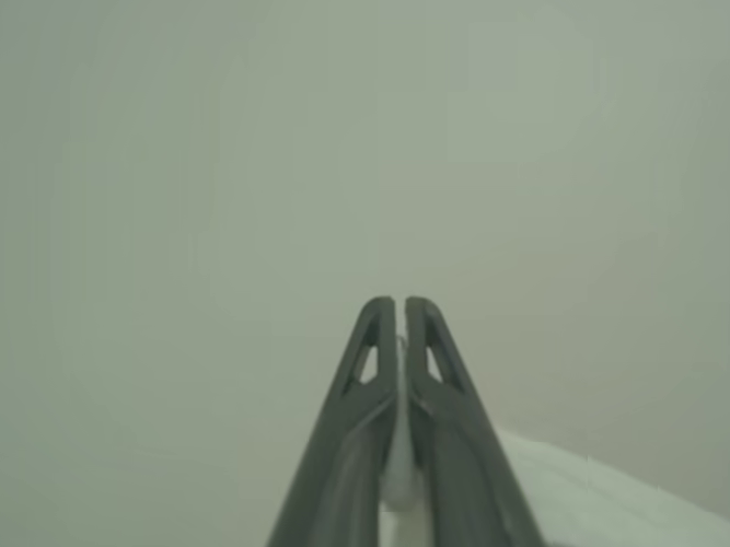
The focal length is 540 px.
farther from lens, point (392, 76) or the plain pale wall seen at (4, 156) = Point (392, 76)
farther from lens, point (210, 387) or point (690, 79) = Point (690, 79)
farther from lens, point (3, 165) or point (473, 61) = Point (473, 61)
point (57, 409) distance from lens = 13.9 inches
